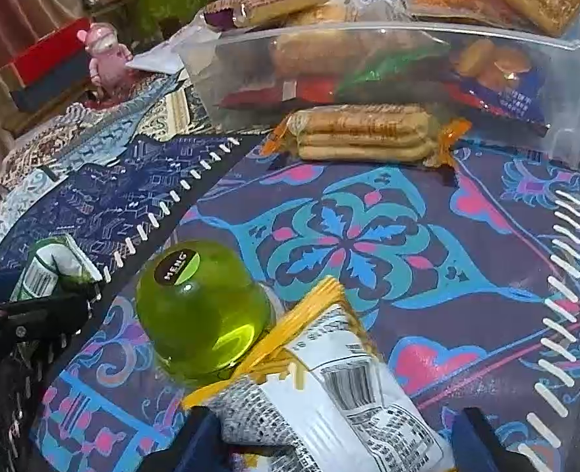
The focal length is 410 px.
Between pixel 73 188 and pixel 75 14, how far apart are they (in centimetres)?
170.3

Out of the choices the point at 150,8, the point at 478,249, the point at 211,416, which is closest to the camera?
the point at 211,416

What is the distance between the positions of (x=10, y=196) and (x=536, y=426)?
0.47 meters

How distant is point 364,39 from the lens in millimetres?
198

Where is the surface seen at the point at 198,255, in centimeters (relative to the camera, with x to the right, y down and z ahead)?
(-3.0, 0.6, 13.3)

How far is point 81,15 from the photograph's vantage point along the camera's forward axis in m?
1.47

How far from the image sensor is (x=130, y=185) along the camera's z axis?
267 mm

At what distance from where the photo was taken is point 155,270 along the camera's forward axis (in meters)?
0.13

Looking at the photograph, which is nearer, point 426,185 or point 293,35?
point 426,185

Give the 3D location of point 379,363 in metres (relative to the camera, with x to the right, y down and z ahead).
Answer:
(0.026, 0.037, 0.113)

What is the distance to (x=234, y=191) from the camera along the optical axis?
0.721 feet

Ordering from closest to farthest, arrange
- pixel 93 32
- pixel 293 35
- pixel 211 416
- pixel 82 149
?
pixel 211 416 → pixel 293 35 → pixel 82 149 → pixel 93 32

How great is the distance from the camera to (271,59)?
0.23m

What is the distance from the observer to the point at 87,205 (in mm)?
274

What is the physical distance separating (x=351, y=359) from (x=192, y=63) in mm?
228

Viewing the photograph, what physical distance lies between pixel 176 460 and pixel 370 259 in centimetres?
10.8

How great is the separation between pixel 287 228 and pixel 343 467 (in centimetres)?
11.7

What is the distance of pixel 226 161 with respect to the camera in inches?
9.79

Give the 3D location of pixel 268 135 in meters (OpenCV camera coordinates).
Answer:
(-0.015, -0.067, 0.265)

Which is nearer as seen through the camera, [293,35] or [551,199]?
[551,199]

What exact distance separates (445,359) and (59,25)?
6.557 ft

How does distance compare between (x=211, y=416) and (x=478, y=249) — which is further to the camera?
(x=478, y=249)

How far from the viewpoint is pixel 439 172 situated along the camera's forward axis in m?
0.19
